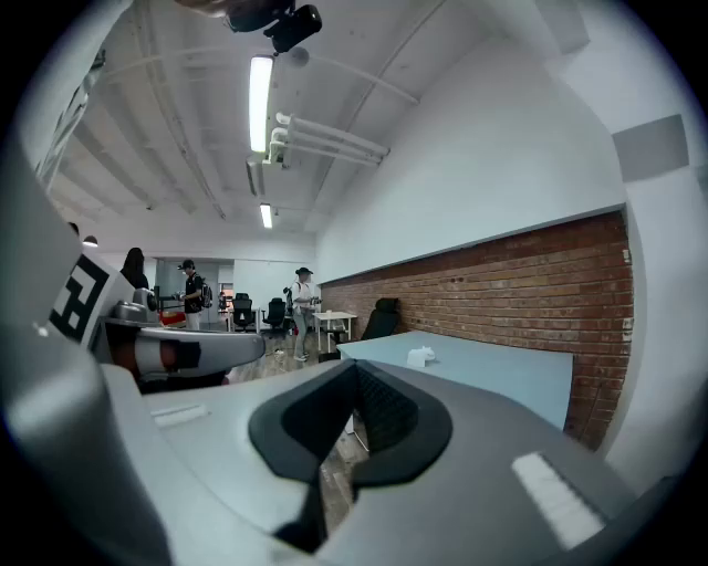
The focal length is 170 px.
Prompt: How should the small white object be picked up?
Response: Grip it gently by its sides, then lift straight up

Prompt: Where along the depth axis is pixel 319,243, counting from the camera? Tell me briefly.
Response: 465 cm or so.

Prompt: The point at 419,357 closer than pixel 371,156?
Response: yes

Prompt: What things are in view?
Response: Gripper, table, small white object, office chairs, people, ceiling lights

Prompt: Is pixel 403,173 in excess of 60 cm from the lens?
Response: yes

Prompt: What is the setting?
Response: It is an open office-like room with white walls, a brick section and a wooden-looking floor.

